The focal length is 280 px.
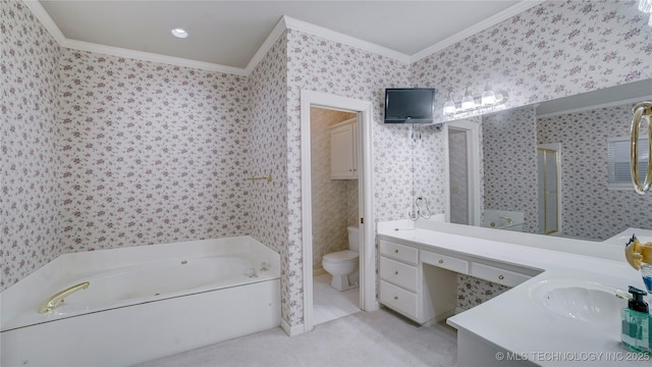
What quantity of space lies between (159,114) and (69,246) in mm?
1495

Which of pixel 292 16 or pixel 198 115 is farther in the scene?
pixel 198 115

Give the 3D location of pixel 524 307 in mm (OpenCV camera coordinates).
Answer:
(770, 481, 1069)

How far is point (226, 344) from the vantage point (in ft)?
7.27

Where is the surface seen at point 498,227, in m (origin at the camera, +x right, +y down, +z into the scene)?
(1.44, 0.37, 2.29)

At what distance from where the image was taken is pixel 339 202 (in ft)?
13.2

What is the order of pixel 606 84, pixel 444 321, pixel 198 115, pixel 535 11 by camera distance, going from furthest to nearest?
pixel 198 115 → pixel 444 321 → pixel 535 11 → pixel 606 84

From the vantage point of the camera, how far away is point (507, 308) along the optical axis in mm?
1061

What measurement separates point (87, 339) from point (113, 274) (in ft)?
2.57

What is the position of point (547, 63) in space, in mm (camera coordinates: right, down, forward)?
(1591, -860, 1975)

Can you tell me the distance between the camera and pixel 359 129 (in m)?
2.74

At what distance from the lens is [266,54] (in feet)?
8.88

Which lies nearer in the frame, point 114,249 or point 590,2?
point 590,2

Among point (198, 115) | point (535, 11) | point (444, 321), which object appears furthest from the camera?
point (198, 115)

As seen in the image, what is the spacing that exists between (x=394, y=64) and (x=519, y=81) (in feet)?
3.89

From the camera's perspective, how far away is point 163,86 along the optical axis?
2908 mm

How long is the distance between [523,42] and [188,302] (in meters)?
3.26

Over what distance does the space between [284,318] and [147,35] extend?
2.79 m

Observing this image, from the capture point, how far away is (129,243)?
9.16 ft

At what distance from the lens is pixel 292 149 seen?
7.62 feet

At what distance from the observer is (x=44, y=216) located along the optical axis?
7.29ft

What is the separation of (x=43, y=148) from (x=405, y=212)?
10.7ft

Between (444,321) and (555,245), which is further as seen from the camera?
(444,321)
